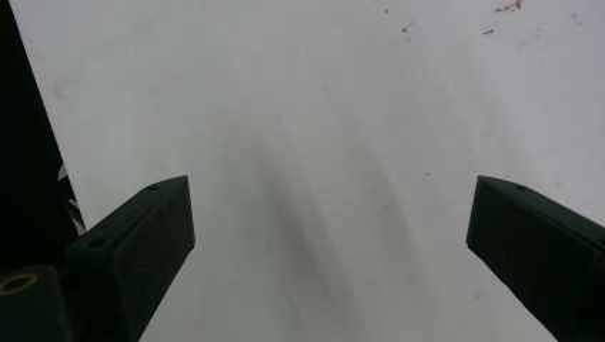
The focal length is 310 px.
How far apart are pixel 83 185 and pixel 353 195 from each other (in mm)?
139

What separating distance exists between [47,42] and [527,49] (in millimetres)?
250

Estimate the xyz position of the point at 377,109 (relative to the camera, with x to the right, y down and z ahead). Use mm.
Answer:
(38, -31, 154)

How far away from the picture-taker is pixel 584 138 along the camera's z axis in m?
0.148

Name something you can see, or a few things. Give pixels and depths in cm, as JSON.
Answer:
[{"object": "white sheet", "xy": [321, 143], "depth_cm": 15.5}]

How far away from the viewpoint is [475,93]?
15.2 centimetres

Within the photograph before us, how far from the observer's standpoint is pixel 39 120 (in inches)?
9.54

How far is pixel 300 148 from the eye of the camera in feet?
0.510

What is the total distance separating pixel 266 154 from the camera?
156mm

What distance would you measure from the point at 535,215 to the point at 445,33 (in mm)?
115

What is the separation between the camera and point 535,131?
5.87 inches

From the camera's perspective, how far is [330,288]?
0.149 metres

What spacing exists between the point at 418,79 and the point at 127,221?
5.57 inches

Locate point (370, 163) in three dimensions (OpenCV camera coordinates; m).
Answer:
(0.034, -0.004, 0.153)

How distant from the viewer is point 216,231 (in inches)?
6.10
